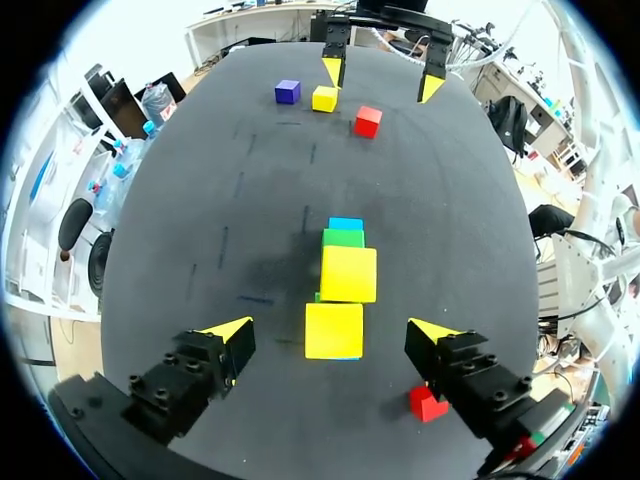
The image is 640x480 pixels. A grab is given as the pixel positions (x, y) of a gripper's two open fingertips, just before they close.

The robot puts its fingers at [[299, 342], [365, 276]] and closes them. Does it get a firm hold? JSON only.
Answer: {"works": false, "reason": "finger_hits_object"}

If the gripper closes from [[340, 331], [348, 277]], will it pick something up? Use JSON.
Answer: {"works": false, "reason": "too_narrow"}

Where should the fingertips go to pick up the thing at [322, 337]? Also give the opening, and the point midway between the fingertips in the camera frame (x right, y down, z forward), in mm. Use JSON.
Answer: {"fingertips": [[292, 298], [376, 308]], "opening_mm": 58, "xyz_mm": [4, 40, 137]}

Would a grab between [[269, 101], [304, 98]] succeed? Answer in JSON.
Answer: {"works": true}

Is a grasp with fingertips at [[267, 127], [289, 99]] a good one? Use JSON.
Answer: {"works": false, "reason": "finger_hits_object"}

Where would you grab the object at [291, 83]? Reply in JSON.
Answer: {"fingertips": [[273, 94], [303, 98]]}

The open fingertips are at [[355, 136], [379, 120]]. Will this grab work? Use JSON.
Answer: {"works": true}

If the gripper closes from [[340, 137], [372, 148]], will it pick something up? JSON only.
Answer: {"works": false, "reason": "misses"}

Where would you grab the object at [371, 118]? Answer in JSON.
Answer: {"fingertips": [[348, 121], [383, 132]]}

